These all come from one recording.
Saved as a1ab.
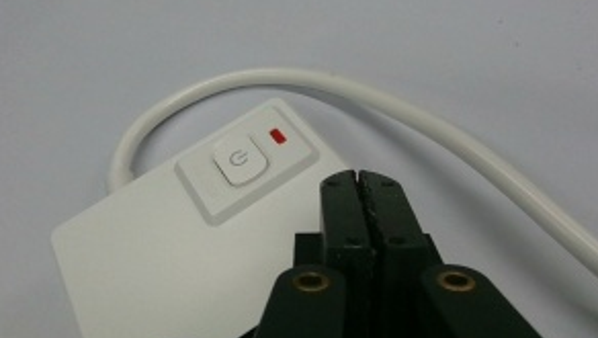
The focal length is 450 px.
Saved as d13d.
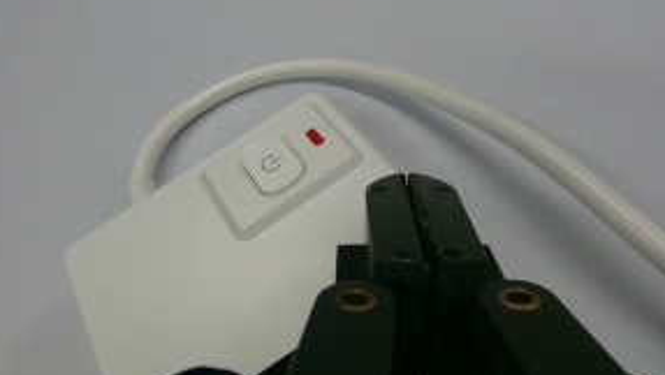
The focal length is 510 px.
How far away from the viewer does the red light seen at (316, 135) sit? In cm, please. 13.8cm.
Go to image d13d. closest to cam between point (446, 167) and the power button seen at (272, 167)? The power button seen at (272, 167).
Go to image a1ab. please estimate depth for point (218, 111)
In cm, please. 18.7cm.
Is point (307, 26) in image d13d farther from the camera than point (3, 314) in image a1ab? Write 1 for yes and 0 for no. 1
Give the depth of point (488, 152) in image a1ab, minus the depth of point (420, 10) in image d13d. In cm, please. -7.3cm.
